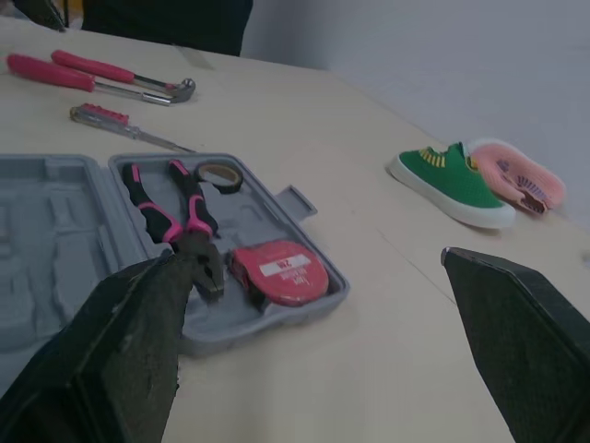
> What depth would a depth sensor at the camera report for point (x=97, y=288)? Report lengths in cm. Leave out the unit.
6.8
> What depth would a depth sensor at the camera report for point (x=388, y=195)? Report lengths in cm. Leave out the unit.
44.8
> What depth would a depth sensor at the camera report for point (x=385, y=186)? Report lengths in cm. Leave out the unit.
46.7
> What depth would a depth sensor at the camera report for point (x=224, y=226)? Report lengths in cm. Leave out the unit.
27.6
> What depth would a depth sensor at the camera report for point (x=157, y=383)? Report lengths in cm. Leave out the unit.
7.2
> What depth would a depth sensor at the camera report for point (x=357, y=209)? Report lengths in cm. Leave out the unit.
39.1
